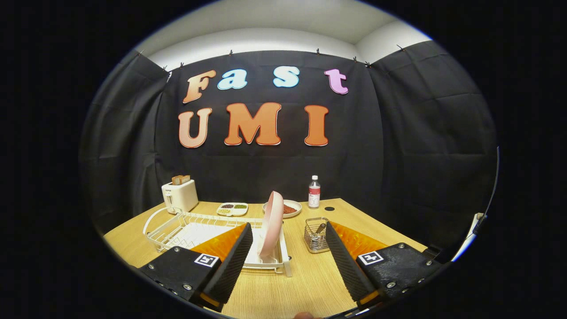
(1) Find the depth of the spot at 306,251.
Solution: 36 centimetres
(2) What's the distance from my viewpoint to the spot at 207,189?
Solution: 86 centimetres
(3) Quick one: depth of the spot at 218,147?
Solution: 85 centimetres
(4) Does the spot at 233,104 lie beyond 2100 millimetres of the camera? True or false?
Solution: false
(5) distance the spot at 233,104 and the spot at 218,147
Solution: 34 centimetres
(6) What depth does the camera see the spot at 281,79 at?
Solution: 86 centimetres
